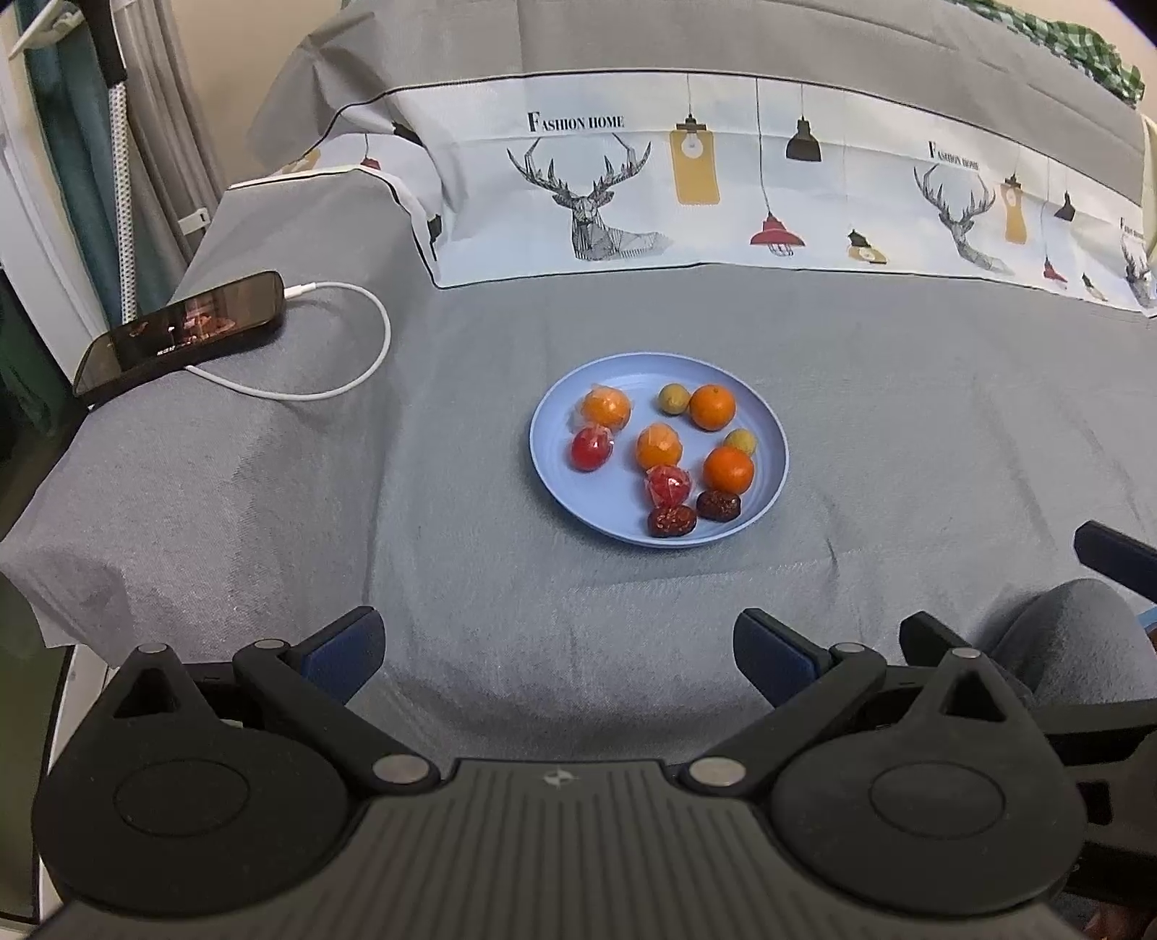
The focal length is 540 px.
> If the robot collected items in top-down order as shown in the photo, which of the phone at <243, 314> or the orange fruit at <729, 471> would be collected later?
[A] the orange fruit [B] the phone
A
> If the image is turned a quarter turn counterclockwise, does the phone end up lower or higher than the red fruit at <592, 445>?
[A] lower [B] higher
A
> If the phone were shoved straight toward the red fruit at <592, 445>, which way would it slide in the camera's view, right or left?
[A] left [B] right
B
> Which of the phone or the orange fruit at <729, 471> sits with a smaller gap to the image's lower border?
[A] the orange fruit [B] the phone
A
